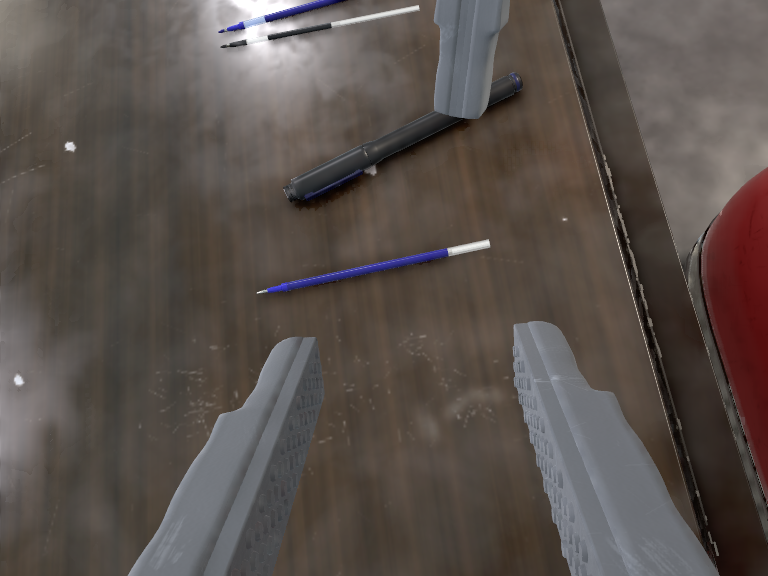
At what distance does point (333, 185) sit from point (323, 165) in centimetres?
1.2

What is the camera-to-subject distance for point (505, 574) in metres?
0.292

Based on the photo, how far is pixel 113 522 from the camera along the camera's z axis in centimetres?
33.2

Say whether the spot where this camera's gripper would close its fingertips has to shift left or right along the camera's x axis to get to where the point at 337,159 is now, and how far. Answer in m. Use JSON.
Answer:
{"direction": "left", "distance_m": 0.034}

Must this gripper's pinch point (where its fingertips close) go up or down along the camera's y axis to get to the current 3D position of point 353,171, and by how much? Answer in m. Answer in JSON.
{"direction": "up", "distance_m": 0.083}

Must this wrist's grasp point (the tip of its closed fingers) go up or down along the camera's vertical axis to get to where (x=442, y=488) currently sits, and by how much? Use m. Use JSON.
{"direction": "down", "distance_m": 0.076}

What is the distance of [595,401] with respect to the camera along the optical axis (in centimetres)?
12.1

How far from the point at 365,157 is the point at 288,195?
0.156 ft

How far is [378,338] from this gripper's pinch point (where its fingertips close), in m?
0.171

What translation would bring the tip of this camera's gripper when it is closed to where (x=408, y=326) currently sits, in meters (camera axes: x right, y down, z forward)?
(0.004, 0.002, 0.170)

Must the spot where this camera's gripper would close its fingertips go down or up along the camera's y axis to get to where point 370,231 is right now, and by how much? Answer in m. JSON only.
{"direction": "up", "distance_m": 0.049}

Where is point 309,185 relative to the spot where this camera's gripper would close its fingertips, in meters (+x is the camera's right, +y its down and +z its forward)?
(-0.049, -0.075, 0.193)

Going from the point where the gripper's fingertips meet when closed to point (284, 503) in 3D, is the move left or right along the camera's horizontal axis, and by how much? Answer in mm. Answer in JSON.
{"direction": "left", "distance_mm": 27}

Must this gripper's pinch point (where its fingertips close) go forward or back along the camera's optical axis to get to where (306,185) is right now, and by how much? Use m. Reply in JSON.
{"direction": "forward", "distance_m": 0.193}

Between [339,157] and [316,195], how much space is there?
0.025 m

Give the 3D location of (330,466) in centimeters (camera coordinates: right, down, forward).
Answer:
(-2.6, 8.8, 32.1)

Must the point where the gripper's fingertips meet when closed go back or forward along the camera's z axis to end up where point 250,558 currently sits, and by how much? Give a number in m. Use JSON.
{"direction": "back", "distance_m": 0.067}

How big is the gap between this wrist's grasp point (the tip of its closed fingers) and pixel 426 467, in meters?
0.161

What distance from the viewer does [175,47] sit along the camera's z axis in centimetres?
42.4

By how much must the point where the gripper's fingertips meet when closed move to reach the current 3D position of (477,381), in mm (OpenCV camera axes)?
(38, 28, 155)
